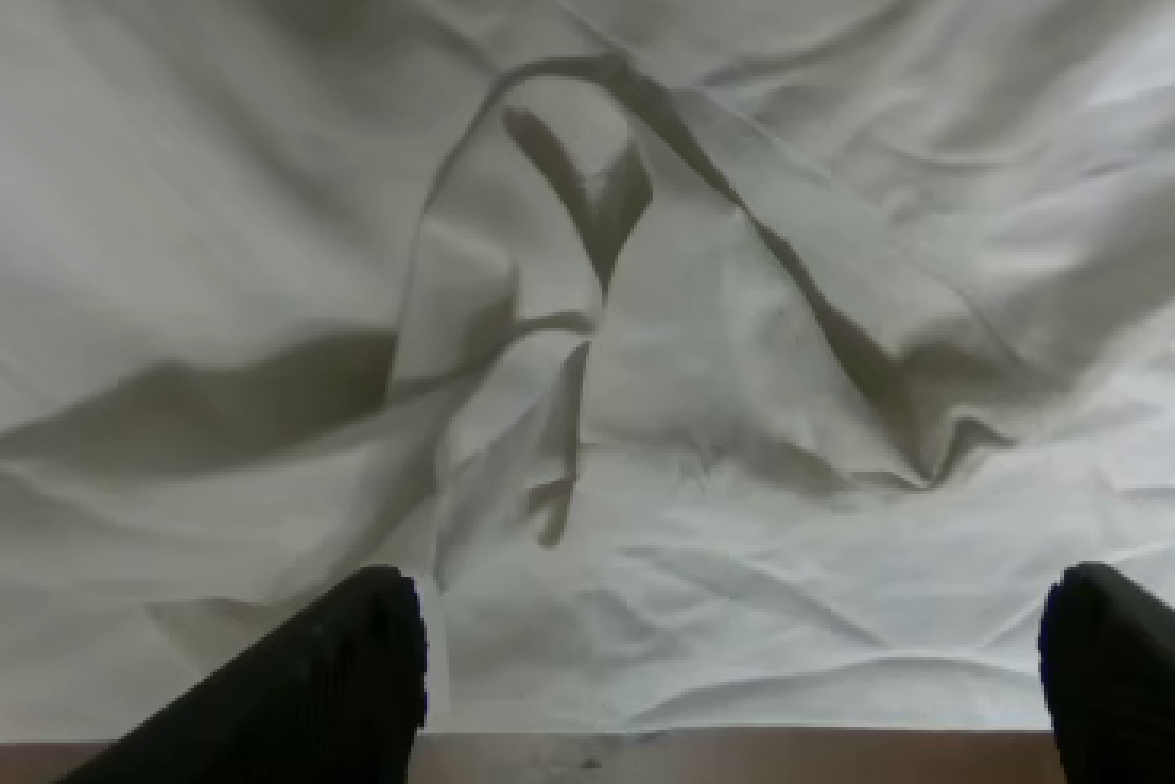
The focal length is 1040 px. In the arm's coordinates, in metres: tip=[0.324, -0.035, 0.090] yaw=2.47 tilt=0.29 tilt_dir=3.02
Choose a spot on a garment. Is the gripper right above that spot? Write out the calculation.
Garment: pixel (635, 183)
Where the gripper would land: (597, 282)
Offset right in the picture ~ 0.006 m
Offset up in the picture ~ 0.018 m
Picture right, in the arm's axes = (cos(yaw), sin(yaw)) = (cos(2.47), sin(2.47)) = (-0.783, 0.622)
Picture up, in the arm's axes = (-sin(yaw), cos(yaw)) = (-0.622, -0.783)
Move = offset right * picture right + offset up * picture up = 0.006 * (-0.783, 0.622) + 0.018 * (-0.622, -0.783) = (-0.016, -0.010) m
Target = tip + move = (0.324, -0.035) + (-0.016, -0.010) = (0.308, -0.045) m
Length of the move = sqrt((-0.016)**2 + (-0.010)**2) = 0.019 m
Lined up (within 0.02 m)? 0.019 < 0.02, so yes
